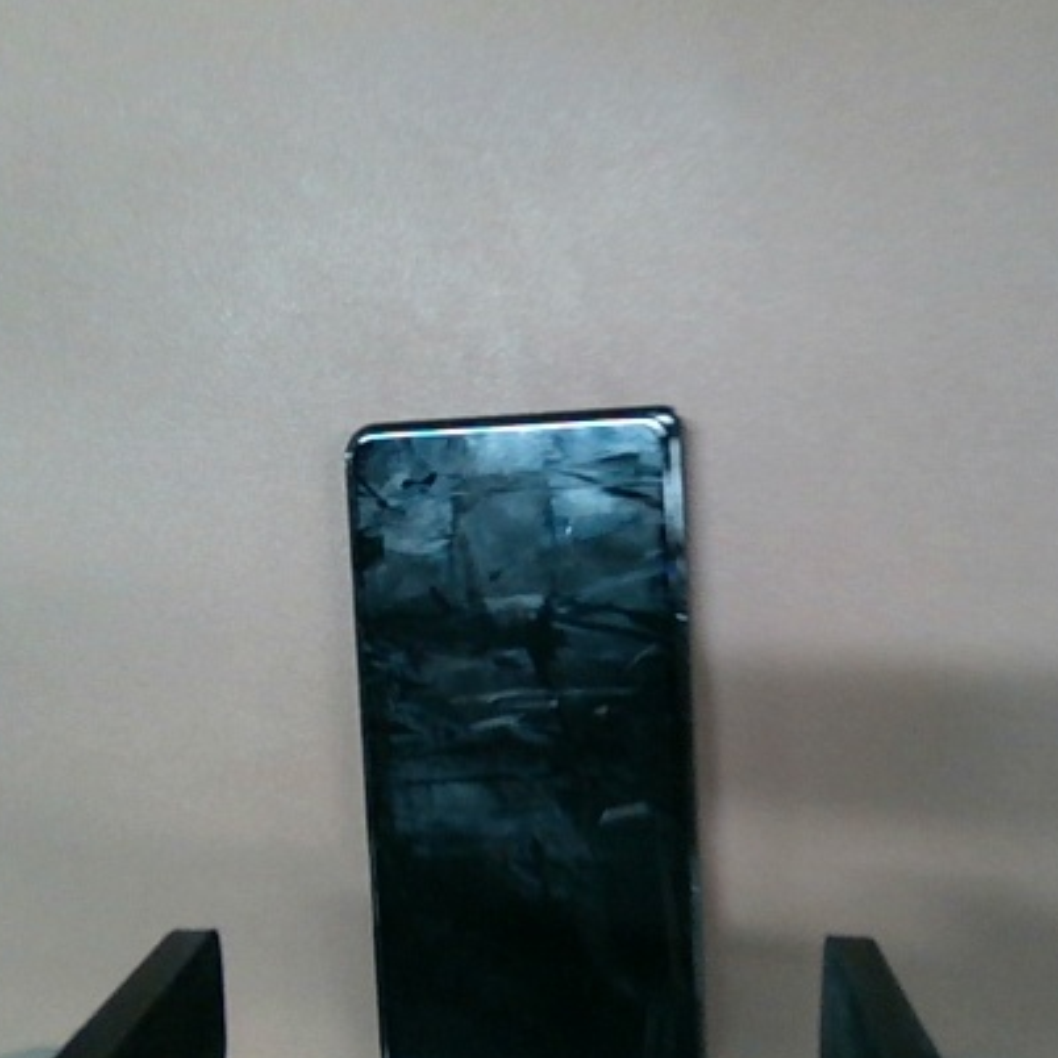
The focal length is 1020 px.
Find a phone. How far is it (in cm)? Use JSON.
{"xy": [519, 540], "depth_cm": 21.5}
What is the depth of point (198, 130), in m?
0.224
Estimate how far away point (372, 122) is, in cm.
22.0
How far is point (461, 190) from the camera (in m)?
0.219
